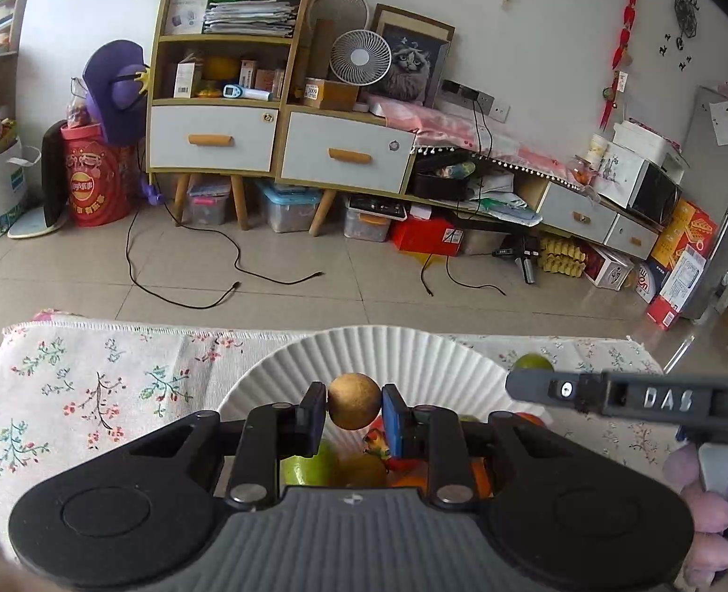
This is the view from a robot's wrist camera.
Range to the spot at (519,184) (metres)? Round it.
Roughly 1.16 metres

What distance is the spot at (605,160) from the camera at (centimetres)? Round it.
Roughly 124 centimetres

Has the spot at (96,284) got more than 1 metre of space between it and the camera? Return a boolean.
False

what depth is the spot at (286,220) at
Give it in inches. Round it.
Roughly 41 inches

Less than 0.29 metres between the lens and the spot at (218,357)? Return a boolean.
True

